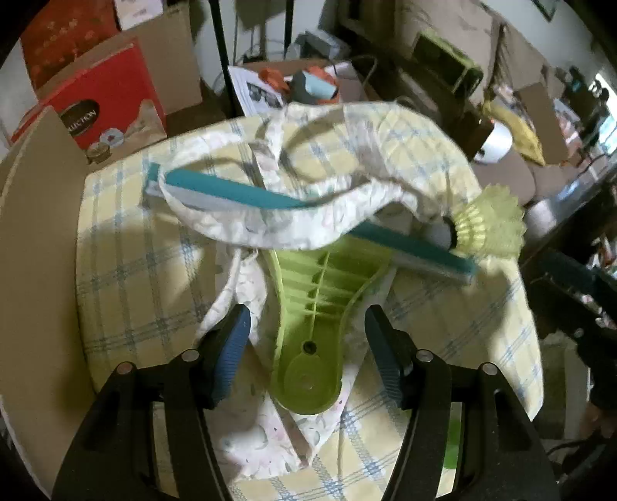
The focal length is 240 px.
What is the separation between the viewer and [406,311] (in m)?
0.143

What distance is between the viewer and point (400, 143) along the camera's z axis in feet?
0.667

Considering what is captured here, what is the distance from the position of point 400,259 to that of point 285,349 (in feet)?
0.283

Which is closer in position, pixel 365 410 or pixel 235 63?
pixel 365 410

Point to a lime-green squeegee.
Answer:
[309,305]

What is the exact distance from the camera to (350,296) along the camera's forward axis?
0.434ft

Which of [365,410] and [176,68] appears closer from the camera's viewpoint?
[365,410]

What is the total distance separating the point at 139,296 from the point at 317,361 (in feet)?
0.405

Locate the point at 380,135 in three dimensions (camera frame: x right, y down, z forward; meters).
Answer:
(0.072, -0.109, 0.204)

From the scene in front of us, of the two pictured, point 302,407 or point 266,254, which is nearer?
point 302,407

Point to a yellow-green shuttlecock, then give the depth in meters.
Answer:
(490, 224), 0.134 meters

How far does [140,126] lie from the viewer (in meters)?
0.350

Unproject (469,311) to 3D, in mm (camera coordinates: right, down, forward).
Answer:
(125, 49, 147)

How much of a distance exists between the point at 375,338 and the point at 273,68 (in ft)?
2.038

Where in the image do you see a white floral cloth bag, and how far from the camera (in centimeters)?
(270, 227), 9.2 centimeters

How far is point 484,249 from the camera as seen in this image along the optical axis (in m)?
0.141

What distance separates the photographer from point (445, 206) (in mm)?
180

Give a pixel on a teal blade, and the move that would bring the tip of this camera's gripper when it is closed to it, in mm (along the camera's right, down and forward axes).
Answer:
[247,193], offset (-31, -64, -10)

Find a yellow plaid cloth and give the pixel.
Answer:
[127,239]

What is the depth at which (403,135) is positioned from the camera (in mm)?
209

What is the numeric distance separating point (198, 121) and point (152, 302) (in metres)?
0.462

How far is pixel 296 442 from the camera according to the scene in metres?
0.106
